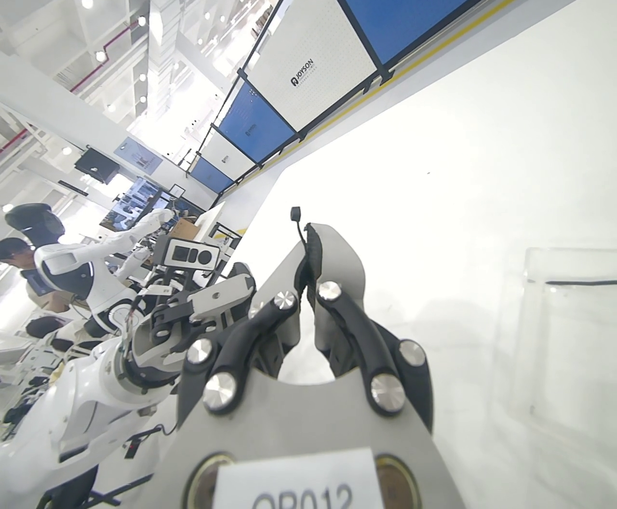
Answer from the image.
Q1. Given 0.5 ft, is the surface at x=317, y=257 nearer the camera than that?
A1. Yes

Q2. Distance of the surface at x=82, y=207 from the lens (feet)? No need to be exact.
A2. Around 13 ft

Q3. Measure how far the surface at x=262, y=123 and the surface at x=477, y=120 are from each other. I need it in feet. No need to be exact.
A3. Around 11 ft

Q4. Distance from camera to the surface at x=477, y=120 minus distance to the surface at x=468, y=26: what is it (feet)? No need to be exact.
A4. Around -4 ft

